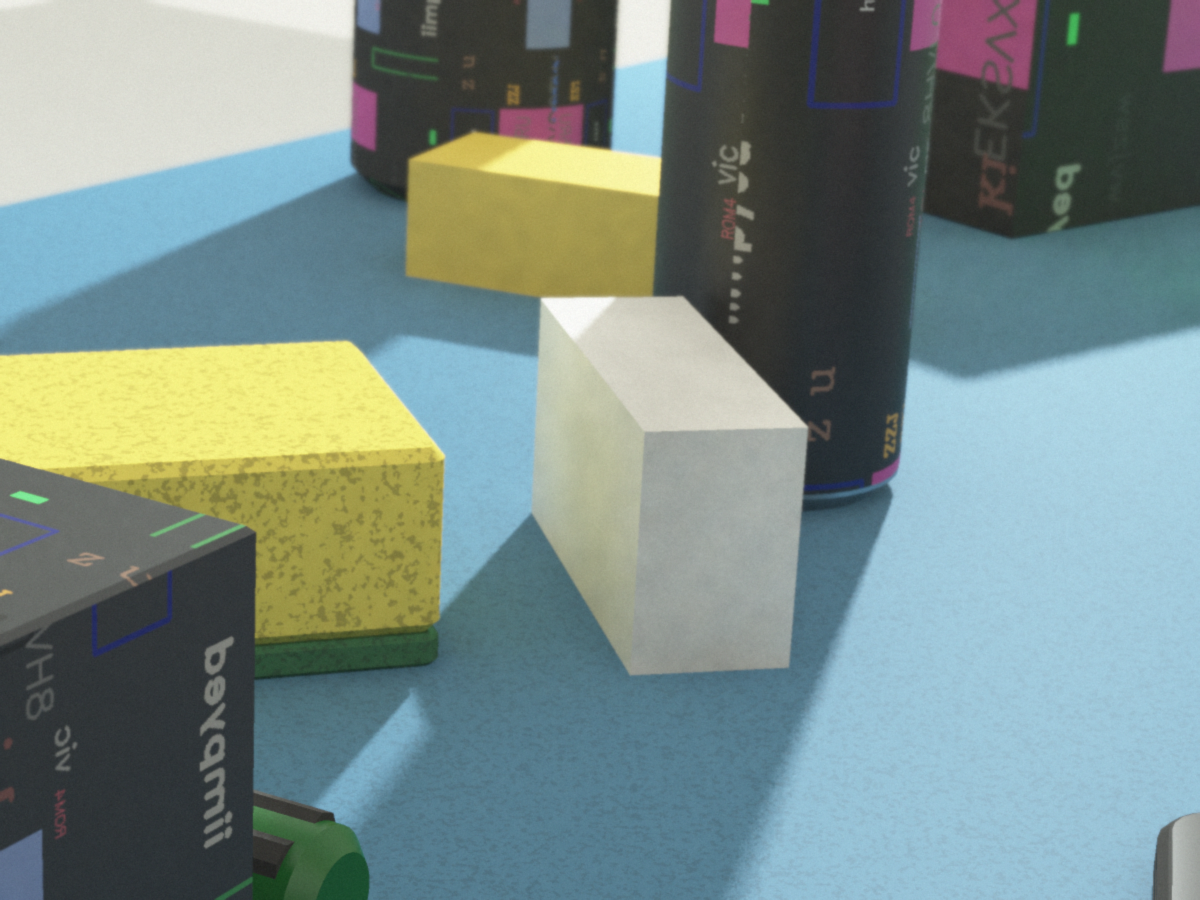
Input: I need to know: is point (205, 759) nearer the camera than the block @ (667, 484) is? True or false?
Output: true
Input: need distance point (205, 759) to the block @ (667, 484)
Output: The 3D distance between point (205, 759) and the block @ (667, 484) comes to 6.2 inches.
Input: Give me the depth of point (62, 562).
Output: The distance from the camera to point (62, 562) is 11.5 inches.
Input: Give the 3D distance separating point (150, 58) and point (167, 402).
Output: A string stretched from point (150, 58) to point (167, 402) would measure 216.1 inches.
